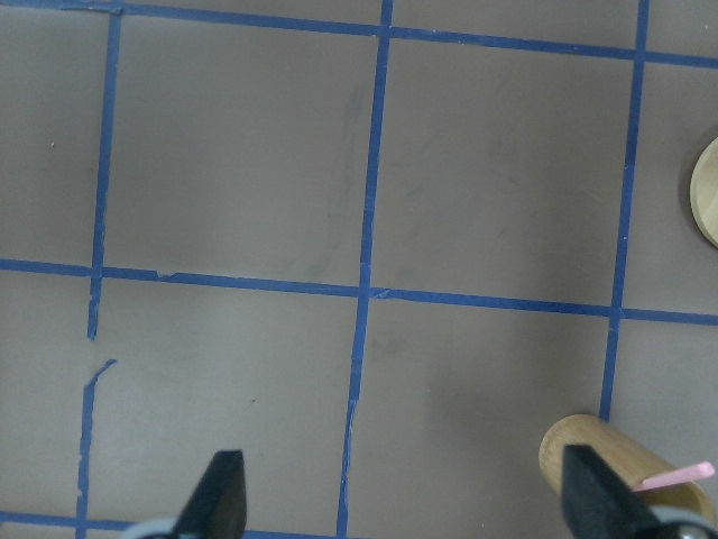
| viewer distance to pixel [698, 312] | 49.0 centimetres |
| distance pixel [350, 478] to pixel [537, 46] | 43.7 centimetres |
| range pixel [698, 312] to pixel [171, 79] | 53.5 centimetres |
| range to pixel [350, 478] | 48.9 centimetres |
| pixel [569, 24] depth from viewpoint | 47.3 centimetres |
| pixel [596, 386] depth from viewpoint | 49.1 centimetres |
